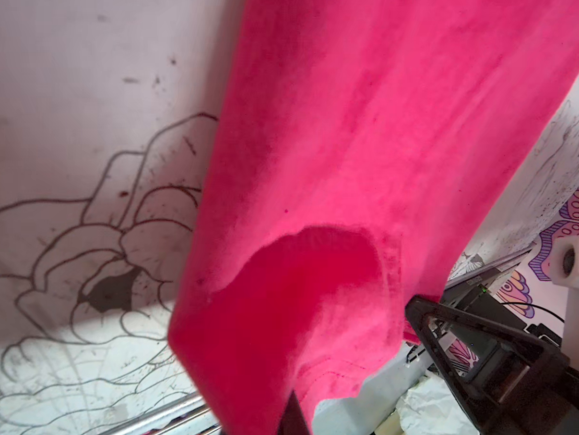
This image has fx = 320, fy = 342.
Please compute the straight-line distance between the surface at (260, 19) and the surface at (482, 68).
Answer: Roughly 3.0 inches.
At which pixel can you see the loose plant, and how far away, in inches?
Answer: I can't find the loose plant in this picture.
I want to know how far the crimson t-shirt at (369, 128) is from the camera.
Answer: Roughly 3.4 inches.
